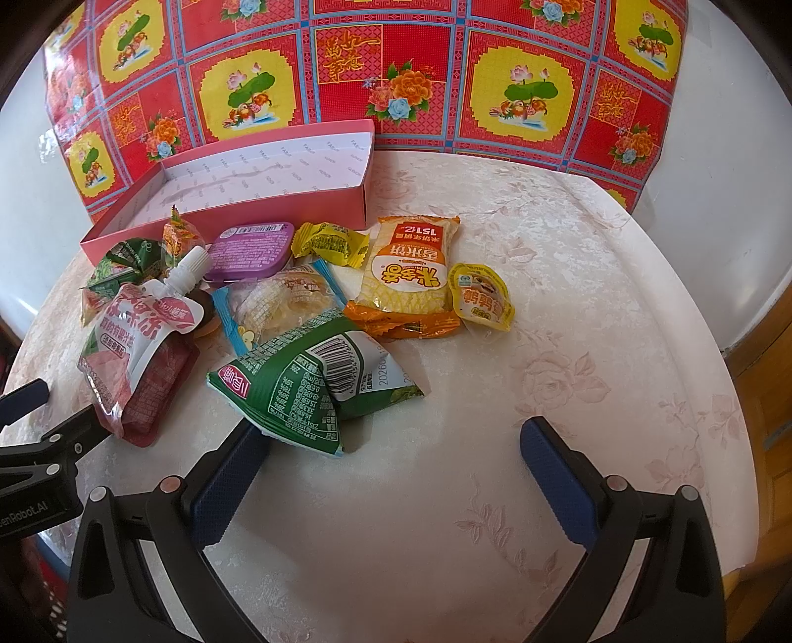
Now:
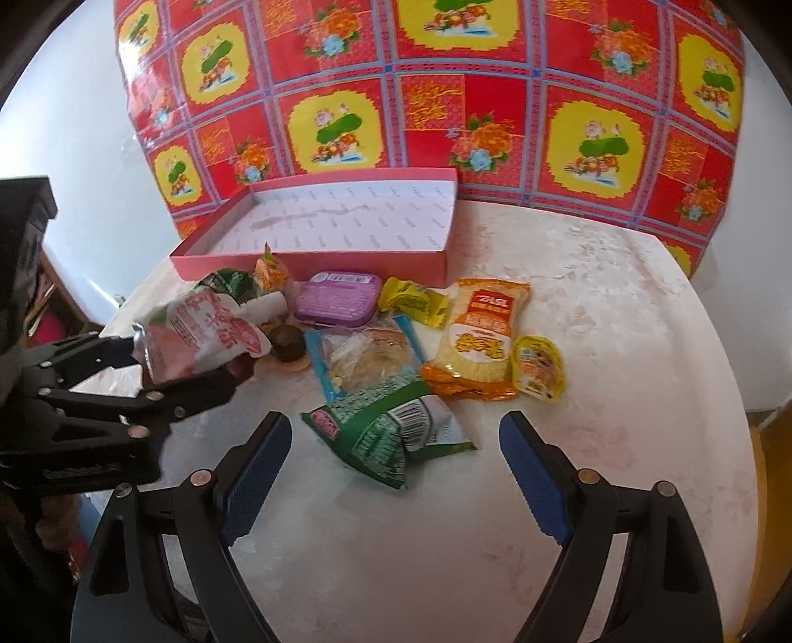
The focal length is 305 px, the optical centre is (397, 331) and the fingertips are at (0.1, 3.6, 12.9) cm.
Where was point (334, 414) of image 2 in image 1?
[243, 366]
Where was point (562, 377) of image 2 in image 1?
[509, 306]
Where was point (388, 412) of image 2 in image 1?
[305, 351]
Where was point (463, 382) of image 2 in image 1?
[395, 317]
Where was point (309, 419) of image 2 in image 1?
[216, 378]
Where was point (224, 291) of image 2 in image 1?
[133, 263]
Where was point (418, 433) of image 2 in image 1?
[346, 375]
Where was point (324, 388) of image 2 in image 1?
[236, 348]
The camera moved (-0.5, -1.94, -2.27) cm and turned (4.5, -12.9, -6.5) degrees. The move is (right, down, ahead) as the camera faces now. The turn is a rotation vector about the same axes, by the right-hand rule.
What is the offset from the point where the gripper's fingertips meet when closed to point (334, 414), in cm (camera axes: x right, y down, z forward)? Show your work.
In image 1: (243, 366)
Lens distortion: small
With the camera's turn undone = (243, 366) rotated by (-4.5, 12.9, 6.5) degrees = (317, 374)
Shift in y = 374 - 414 = -40 px
Pixels from centre = 374 - 331 = 43 px
Depth = (focal length × move down - pixels from centre × move ahead) / shift = (305 × (-1.94) - 43 × (-2.27)) / (-40) = (-591.7 - (-97.61)) / (-40) = -494.09 / (-40) = 12.4 cm
Right of the camera ≈ -2.6 cm
Down from the camera ≈ 3.5 cm
From the fingertips = (right, down, depth) - fingertips = (-2.6, 3.5, 12.4) - (0.1, 3.6, 12.9) = (-2.7, -0.1, -0.5) cm
If I closed now, would that point be between the fingertips? maybe
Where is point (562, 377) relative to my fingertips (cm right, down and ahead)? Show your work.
In image 1: (509, 306)
Lens distortion: too large to triangulate
Depth ≈ 14.7 cm
Right of the camera ≈ 9.0 cm
Down from the camera ≈ 2.5 cm
From the fingertips = (right, down, depth) - fingertips = (9.0, 2.5, 14.7) - (0.1, 3.6, 12.9) = (8.9, -1.1, 1.8) cm
If I closed now, would that point be between the fingertips? no
